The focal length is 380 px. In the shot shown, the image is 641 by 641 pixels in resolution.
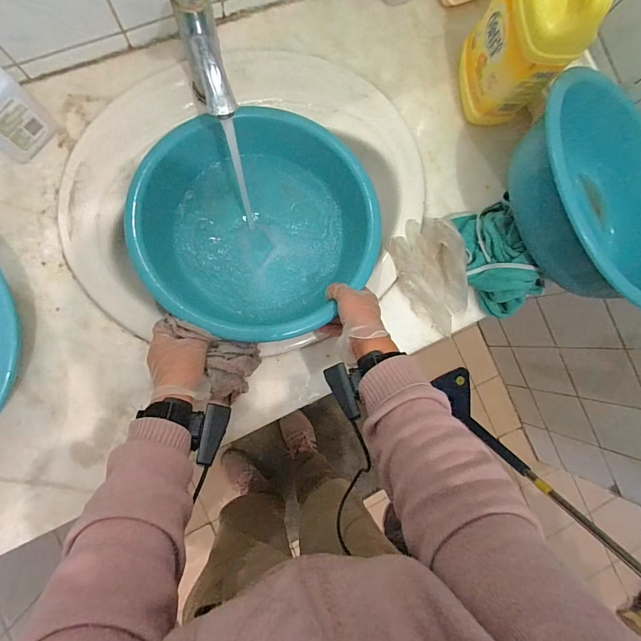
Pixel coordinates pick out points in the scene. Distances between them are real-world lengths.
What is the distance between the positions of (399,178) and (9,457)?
2.334 feet

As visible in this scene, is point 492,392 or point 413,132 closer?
point 413,132

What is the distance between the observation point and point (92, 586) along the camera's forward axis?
286 millimetres

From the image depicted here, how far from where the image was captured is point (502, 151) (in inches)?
26.15

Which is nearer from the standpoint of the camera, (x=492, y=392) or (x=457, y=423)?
(x=457, y=423)

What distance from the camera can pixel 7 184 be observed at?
54.7 cm

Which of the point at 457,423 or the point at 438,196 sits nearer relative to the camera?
the point at 457,423

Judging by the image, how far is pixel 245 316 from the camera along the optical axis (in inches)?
23.54

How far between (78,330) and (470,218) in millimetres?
629

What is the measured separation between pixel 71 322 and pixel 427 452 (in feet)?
1.67

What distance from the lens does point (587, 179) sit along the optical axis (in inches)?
27.31

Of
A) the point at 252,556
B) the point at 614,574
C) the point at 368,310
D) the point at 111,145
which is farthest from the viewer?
the point at 614,574

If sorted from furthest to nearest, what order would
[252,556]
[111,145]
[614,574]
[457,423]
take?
1. [614,574]
2. [252,556]
3. [111,145]
4. [457,423]

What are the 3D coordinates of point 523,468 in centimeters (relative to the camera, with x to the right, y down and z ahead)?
(56.8, 41.4, 105.7)

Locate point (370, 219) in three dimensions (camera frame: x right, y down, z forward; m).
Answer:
(0.075, -0.150, 0.559)

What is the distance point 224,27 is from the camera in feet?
1.97

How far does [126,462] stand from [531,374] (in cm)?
125.1

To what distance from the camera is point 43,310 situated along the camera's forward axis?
538mm

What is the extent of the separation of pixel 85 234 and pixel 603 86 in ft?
2.91

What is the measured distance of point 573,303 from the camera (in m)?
0.97

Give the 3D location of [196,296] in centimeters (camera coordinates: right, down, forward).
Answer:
(-19.2, -3.7, 58.3)

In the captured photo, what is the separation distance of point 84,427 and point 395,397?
44.8 centimetres

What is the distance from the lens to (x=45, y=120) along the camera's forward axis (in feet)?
1.78
